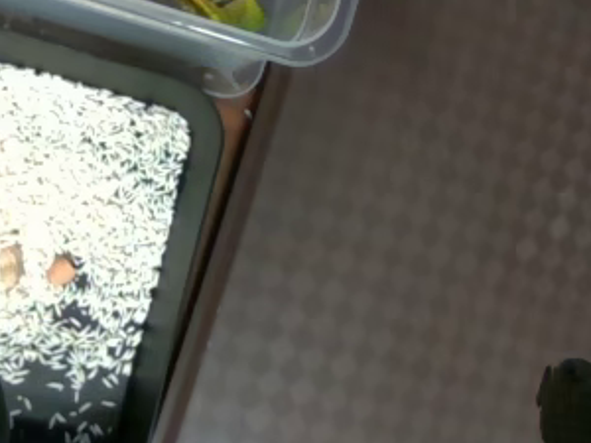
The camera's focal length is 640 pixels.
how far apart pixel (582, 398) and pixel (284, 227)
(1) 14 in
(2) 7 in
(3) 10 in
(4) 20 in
3
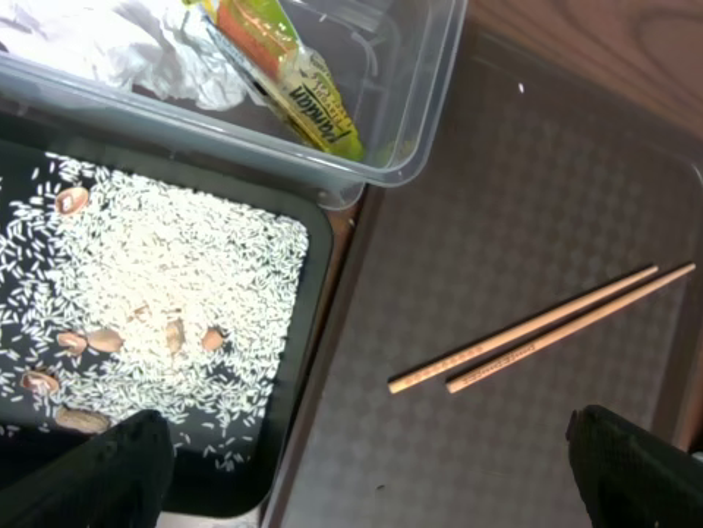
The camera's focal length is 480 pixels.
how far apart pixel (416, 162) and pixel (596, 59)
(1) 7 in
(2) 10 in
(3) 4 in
2
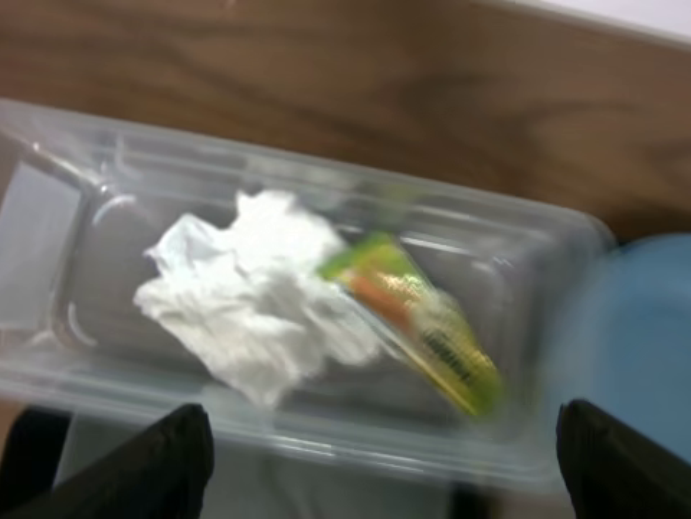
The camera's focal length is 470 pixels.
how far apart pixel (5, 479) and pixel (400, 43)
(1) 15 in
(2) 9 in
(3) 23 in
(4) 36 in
1
